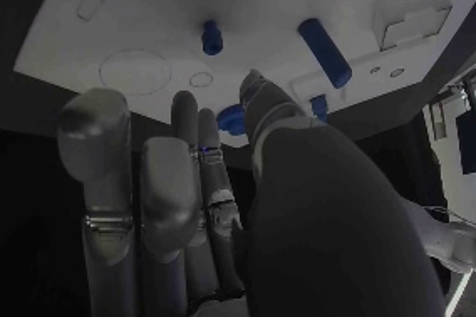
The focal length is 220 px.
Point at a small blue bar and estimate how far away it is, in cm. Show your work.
Pixel: (324, 49)
Edges: (305, 22), (345, 82)
Size in the image = √((345 - 305)² + (82 - 22)²) = 72 px
Real size ≈ 4.8 cm
Distance from the camera = focal length × real size / size in the image = 220 × 4.8 / 72 = 14.7 cm
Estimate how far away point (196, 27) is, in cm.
13.8
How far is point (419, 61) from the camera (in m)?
0.28
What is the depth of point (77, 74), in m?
0.15
